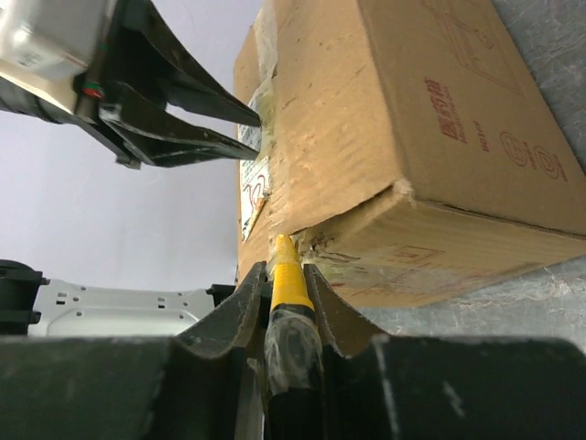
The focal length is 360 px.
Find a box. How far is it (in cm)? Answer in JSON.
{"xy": [422, 171], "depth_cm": 14.3}
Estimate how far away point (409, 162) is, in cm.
14.2
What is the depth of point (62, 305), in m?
0.378
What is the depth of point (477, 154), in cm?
17.3
